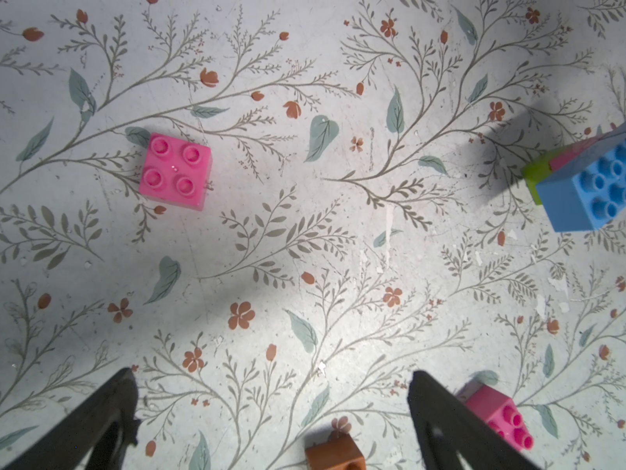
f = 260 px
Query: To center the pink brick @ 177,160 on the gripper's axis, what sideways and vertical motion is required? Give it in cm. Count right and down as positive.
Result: -5.6, -5.8
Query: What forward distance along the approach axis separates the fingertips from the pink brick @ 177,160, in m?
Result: 0.081
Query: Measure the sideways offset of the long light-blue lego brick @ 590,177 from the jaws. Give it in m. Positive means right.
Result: 0.173
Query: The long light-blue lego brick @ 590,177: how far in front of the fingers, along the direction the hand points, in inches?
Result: 3.3
